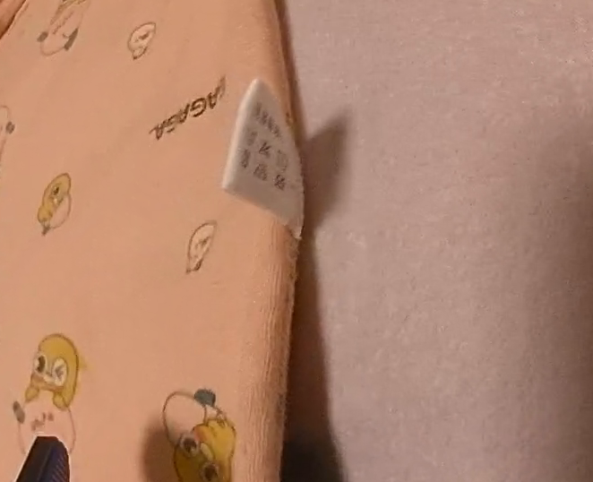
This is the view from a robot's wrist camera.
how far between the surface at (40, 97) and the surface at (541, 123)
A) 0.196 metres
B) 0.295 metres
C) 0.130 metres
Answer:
A)
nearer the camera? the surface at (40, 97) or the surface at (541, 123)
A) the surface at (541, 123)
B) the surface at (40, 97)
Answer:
A)
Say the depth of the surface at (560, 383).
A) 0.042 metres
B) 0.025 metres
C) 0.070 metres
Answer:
C)
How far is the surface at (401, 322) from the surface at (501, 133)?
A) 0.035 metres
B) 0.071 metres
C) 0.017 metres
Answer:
A)
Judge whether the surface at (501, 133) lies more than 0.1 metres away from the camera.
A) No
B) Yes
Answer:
A)
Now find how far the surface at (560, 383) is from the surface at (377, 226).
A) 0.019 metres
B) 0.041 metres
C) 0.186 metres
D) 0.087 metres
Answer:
B)
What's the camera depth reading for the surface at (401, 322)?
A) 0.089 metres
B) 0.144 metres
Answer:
A)
